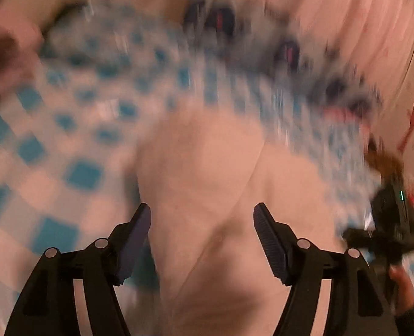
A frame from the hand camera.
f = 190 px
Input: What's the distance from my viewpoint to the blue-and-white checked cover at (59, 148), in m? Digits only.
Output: 0.244
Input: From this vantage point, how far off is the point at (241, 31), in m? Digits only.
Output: 0.789
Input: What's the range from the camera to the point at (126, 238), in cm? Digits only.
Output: 7.6
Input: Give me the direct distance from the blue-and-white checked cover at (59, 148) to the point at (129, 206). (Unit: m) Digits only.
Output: 0.164
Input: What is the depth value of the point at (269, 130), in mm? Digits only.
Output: 631
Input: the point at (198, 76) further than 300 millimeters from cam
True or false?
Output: True
